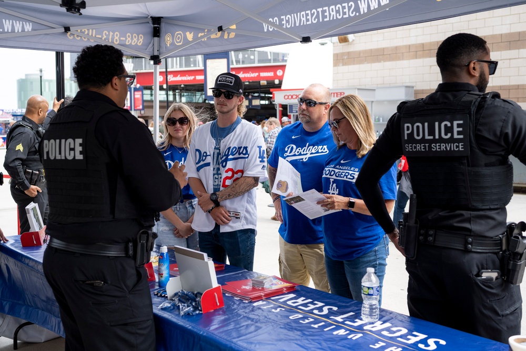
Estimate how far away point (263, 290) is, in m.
2.301
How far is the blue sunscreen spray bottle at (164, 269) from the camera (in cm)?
242.0
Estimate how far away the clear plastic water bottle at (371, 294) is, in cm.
190.0
